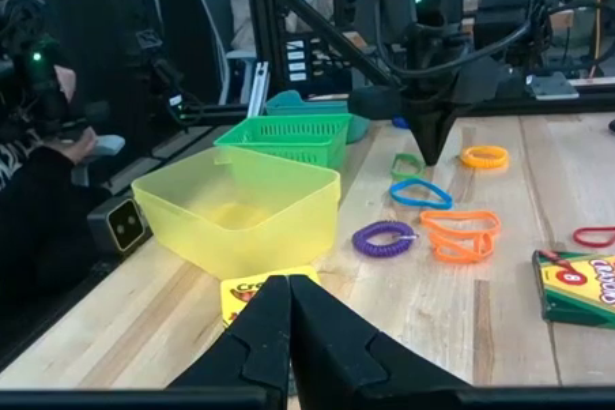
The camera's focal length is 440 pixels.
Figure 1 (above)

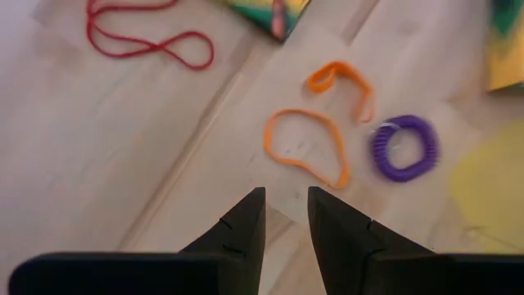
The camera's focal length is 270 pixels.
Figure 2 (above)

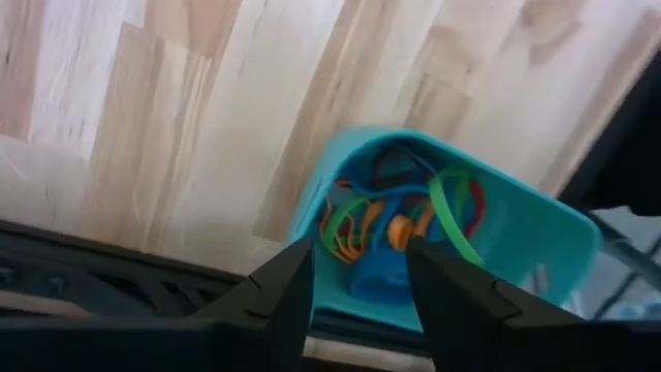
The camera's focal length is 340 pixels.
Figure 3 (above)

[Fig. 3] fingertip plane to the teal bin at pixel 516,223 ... 9.0 cm
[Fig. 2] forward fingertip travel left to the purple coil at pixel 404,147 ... 9.0 cm
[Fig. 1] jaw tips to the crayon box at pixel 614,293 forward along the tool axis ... 15.8 cm
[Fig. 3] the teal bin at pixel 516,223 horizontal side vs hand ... right
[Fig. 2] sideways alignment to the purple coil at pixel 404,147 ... right: 9.4 cm
